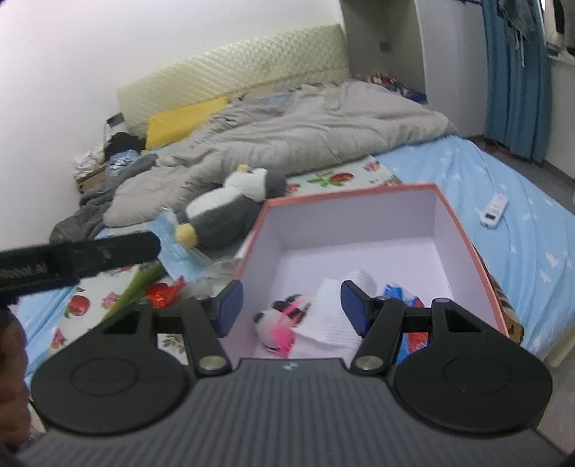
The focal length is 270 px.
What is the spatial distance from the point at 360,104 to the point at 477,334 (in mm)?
1158

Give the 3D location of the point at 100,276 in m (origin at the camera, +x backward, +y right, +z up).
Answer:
(-0.587, -0.523, -0.144)

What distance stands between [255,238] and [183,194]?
446 mm

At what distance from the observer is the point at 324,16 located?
5.302 feet

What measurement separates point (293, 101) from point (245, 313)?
41.26 inches

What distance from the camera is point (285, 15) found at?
1.58 m

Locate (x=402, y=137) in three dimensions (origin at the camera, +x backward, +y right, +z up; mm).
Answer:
(-789, 364, 284)

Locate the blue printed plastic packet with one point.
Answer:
[399, 292]

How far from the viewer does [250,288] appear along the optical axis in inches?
14.50

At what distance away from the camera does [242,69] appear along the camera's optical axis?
171.6cm

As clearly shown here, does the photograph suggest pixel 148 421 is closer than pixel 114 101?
Yes

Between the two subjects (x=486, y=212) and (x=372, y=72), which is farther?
(x=372, y=72)

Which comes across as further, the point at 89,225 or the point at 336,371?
the point at 89,225

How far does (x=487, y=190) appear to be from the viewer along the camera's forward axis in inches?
20.90

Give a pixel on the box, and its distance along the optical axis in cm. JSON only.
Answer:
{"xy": [460, 232], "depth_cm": 30.7}

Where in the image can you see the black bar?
(79, 257)

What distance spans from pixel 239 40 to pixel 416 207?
1932 millimetres

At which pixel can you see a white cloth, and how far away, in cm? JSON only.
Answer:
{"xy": [330, 323], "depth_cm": 28.9}

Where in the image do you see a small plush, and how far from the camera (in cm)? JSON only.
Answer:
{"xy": [278, 323], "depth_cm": 33.2}

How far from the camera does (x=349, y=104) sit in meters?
1.08

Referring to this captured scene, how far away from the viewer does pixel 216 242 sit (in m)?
0.53

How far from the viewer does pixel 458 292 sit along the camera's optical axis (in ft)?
1.05
